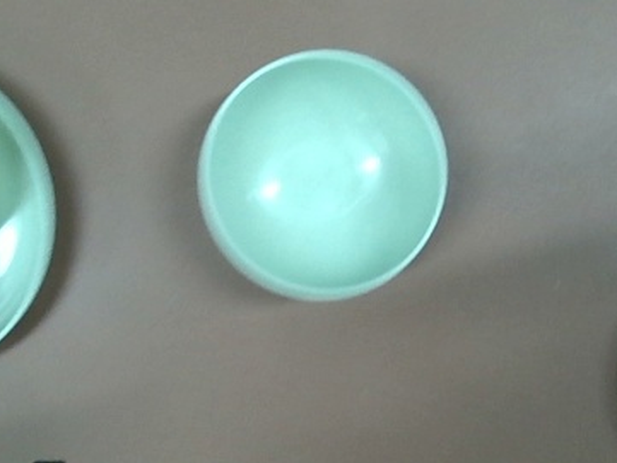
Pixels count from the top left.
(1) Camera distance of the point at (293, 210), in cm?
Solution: approx. 40.8 cm
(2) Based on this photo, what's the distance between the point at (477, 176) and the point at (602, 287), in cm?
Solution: approx. 11.0 cm
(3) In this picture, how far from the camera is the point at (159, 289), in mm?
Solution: approx. 417 mm
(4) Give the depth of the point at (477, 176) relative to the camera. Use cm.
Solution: approx. 42.3 cm
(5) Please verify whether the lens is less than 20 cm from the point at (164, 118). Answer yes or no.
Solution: no
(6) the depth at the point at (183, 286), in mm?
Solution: approx. 417 mm
